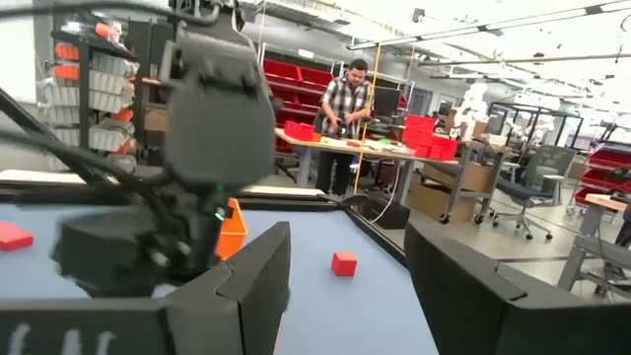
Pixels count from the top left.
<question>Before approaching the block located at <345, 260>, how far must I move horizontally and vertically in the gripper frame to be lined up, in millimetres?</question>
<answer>right 34 millimetres; down 241 millimetres</answer>
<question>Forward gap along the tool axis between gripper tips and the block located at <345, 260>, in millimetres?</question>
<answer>~325 millimetres</answer>
